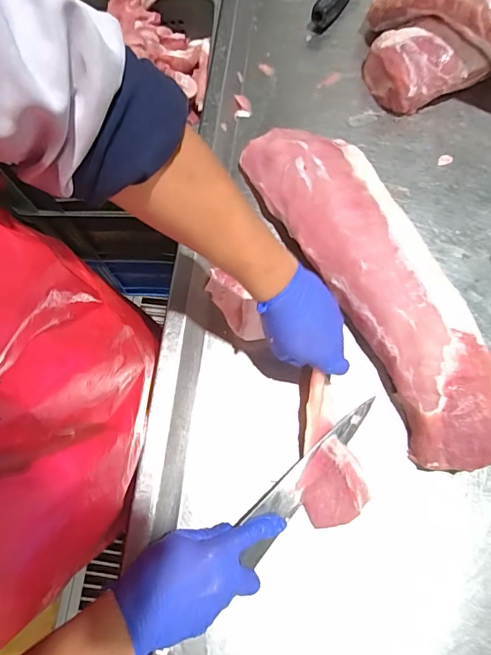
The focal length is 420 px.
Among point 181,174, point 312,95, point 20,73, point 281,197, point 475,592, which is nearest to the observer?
point 20,73

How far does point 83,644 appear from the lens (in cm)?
32.7

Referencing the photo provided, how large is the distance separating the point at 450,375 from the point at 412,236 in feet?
0.571

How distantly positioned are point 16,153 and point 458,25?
0.610m

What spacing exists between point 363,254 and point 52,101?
358 millimetres

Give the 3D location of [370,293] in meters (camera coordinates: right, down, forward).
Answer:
(0.145, -0.039, 0.495)

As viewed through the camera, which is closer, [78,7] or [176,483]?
[78,7]

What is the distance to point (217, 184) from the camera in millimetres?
345

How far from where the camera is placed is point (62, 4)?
0.239 m

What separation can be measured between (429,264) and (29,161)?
16.86 inches

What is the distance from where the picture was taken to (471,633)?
427mm

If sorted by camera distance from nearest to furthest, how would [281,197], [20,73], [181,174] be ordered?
[20,73]
[181,174]
[281,197]

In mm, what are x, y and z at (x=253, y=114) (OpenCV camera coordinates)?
(11, -326, 653)

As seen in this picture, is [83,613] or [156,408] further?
[156,408]

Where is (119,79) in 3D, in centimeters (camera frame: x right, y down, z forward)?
(-8.3, -16.3, 27.7)

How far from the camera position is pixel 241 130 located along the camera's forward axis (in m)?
0.639

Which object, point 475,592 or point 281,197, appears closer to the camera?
point 475,592

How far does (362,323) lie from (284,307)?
0.461 feet

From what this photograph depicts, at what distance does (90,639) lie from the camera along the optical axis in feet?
1.084

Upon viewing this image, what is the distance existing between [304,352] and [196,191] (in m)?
0.190

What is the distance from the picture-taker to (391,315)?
1.587 feet

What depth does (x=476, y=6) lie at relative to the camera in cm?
56.0

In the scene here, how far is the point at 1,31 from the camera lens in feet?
0.735
